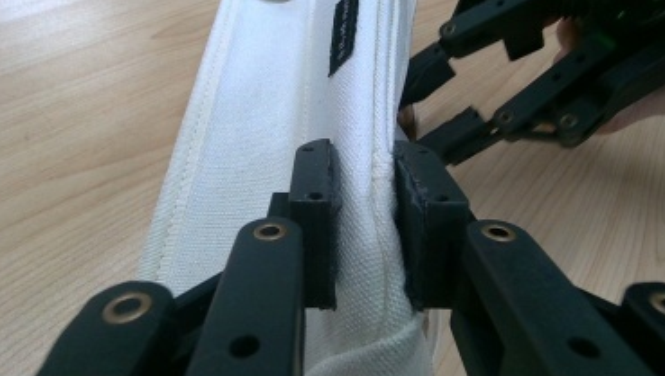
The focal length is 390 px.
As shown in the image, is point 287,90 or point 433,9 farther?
point 433,9

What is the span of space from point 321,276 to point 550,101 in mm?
117

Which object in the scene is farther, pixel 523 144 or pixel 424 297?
pixel 523 144

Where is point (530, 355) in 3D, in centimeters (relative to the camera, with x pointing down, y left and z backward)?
(2.2, -2.6, -5.1)

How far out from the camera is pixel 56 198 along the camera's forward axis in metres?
0.16

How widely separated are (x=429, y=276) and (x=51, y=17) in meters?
0.25

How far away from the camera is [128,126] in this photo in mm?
187

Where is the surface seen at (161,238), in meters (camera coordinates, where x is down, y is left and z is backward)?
(0.021, 0.070, -0.161)

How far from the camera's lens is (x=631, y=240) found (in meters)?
0.22

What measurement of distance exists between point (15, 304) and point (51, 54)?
13.0 centimetres

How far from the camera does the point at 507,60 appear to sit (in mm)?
282

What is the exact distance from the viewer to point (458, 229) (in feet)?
0.27

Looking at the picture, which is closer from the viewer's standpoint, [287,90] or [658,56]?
[658,56]

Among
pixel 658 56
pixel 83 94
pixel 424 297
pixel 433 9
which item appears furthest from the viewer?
pixel 433 9

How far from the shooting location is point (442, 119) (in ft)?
0.77

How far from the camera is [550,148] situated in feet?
0.80

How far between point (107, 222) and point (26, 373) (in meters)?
0.06

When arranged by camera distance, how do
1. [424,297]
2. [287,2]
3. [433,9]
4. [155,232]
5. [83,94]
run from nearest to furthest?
1. [424,297]
2. [155,232]
3. [83,94]
4. [287,2]
5. [433,9]

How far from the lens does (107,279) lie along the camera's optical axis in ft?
0.49

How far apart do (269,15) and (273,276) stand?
0.676 feet

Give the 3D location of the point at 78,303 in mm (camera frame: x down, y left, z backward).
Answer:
(43, 94, -145)

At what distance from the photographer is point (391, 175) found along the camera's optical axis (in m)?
0.10

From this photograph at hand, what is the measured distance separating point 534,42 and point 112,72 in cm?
21.1
